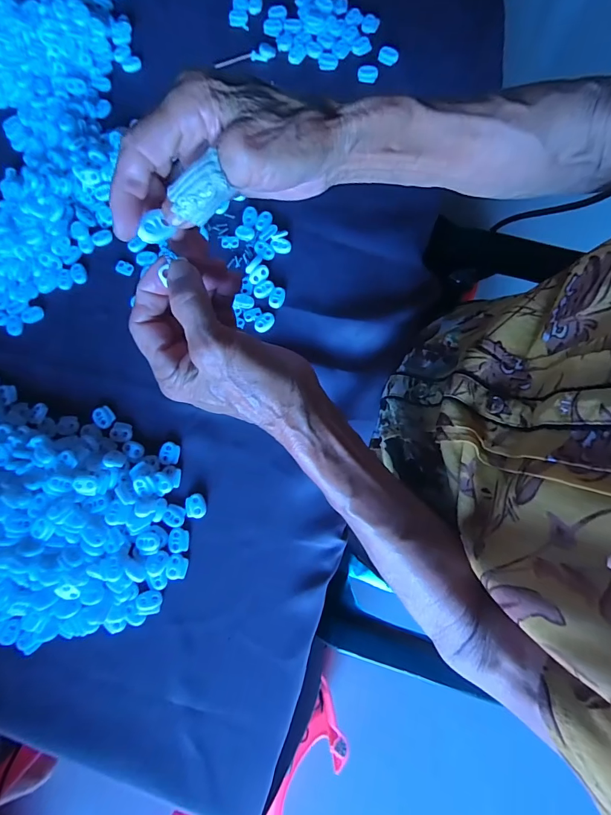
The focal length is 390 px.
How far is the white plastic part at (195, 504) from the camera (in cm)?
36.8
